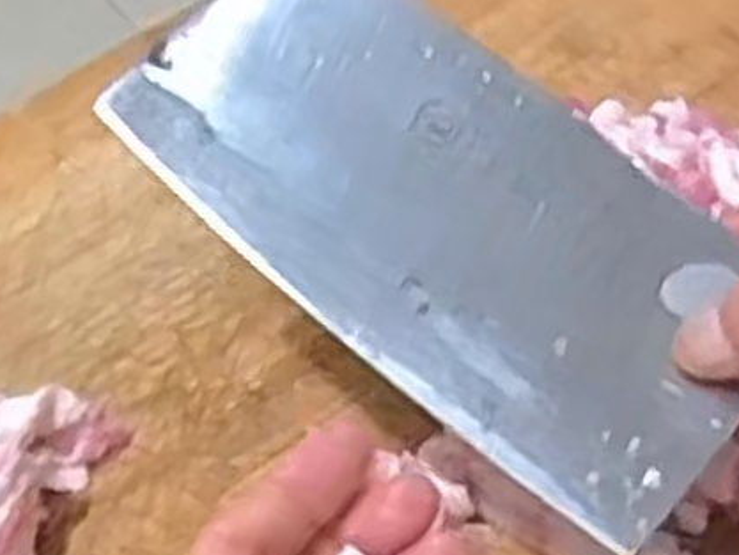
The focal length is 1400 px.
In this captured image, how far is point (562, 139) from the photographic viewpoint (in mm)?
375

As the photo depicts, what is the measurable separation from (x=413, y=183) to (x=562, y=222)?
40 millimetres

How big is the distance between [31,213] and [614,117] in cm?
20.6

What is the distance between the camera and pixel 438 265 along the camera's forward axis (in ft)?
1.176

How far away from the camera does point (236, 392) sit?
44.6cm

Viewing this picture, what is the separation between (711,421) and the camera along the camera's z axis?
342mm

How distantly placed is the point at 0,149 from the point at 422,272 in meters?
0.228

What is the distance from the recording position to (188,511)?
0.417m

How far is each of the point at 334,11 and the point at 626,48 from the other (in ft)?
0.593

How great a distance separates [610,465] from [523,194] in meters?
0.077

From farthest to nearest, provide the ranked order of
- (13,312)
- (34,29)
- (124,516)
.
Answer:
(34,29) > (13,312) > (124,516)

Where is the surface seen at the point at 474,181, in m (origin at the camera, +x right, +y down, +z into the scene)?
(0.028, -0.025, 0.369)

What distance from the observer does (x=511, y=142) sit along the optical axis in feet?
1.229

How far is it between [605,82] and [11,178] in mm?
221

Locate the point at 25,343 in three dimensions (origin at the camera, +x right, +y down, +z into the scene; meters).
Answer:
(-0.113, 0.022, 0.467)

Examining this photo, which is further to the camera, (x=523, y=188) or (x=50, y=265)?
(x=50, y=265)

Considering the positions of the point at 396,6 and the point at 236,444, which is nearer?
the point at 396,6

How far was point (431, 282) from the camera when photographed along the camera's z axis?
1.170ft

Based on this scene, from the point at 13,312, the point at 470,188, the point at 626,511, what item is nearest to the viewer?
the point at 626,511

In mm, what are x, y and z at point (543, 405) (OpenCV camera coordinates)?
(43, 32, 344)

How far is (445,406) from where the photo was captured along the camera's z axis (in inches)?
13.54

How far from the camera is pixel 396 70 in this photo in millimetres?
382

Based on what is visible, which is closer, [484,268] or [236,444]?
[484,268]
